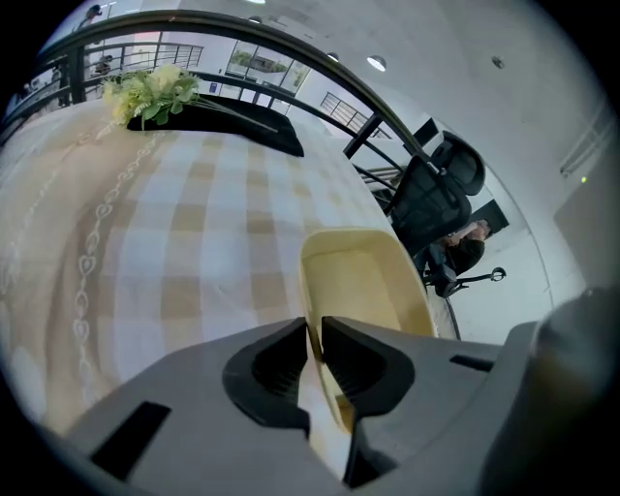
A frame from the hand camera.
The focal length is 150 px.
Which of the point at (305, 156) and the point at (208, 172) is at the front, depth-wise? the point at (208, 172)
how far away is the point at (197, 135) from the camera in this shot 17 cm
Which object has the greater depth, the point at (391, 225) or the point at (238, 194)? the point at (391, 225)
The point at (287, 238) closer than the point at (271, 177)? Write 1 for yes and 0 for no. 1
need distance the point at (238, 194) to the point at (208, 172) 5 cm
